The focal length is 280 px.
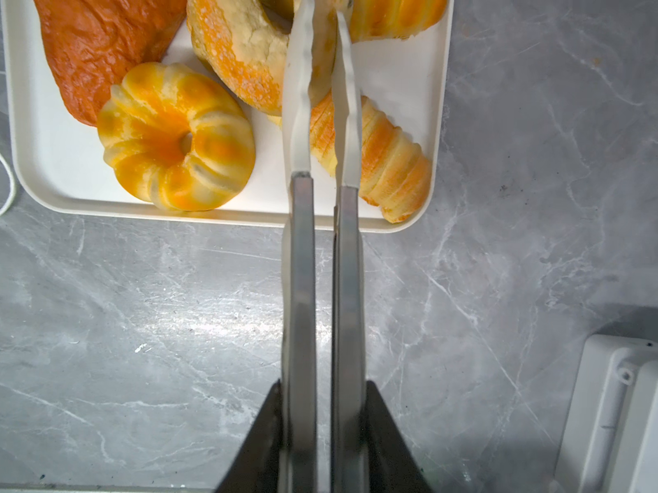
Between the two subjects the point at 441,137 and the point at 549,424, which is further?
the point at 549,424

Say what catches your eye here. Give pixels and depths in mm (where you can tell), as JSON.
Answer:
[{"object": "white box", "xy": [634, 418], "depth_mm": 217}, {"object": "ring donut", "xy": [250, 56]}, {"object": "fluted ring", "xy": [174, 137]}, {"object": "twisted stick", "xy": [386, 157], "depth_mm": 187}]

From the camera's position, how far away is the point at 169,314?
0.747ft

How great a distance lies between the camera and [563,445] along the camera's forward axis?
0.266 metres

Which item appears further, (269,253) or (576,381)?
(576,381)

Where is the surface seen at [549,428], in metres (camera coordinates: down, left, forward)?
(0.158, -0.203, 0.265)

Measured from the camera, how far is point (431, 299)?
0.240 m

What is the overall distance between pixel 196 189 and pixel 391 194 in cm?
13.0

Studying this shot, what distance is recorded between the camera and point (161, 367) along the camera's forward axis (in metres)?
0.234

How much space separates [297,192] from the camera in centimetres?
7.9

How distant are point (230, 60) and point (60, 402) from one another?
0.296 m

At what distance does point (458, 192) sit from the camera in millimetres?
228

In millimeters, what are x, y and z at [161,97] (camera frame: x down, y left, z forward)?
(-84, 100, 161)

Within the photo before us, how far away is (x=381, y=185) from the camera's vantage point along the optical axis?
0.194 metres

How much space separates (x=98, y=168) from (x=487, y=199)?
30.7 cm

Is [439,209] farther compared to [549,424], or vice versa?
[549,424]

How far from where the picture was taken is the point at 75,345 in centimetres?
22.7

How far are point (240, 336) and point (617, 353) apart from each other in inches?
12.06
